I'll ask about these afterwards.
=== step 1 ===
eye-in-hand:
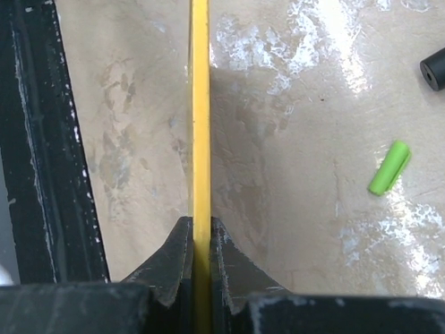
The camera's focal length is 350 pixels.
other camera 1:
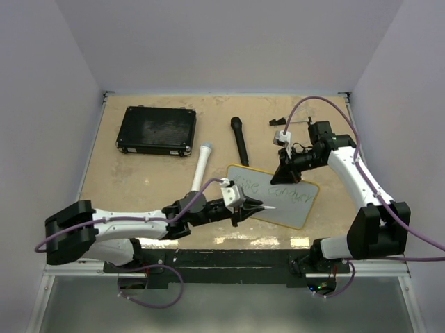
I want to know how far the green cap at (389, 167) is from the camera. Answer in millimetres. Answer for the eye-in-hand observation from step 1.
Approximately 263 millimetres
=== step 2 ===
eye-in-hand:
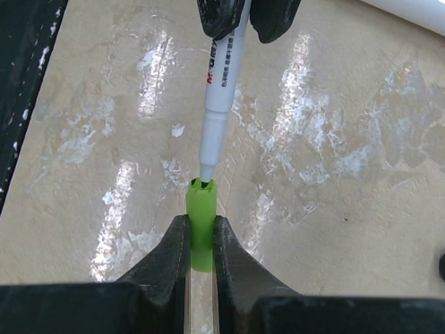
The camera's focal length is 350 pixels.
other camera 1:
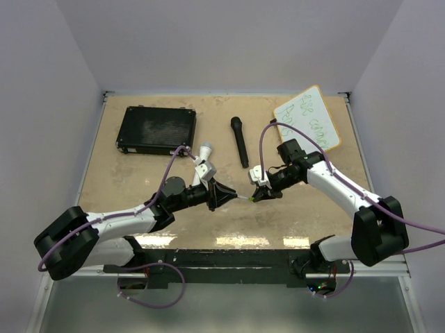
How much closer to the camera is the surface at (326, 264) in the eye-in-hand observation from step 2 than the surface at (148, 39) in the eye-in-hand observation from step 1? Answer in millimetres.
106 millimetres
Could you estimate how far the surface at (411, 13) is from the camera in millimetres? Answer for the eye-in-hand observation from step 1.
Approximately 278 millimetres
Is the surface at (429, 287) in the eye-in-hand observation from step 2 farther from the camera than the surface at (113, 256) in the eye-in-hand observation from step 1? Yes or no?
No
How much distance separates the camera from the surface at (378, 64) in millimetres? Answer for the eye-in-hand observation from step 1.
Approximately 282 millimetres
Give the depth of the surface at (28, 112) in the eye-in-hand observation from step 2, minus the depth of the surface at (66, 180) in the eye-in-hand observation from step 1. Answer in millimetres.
-117 millimetres
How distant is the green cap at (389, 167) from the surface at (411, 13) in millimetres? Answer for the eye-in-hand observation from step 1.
Approximately 120 millimetres
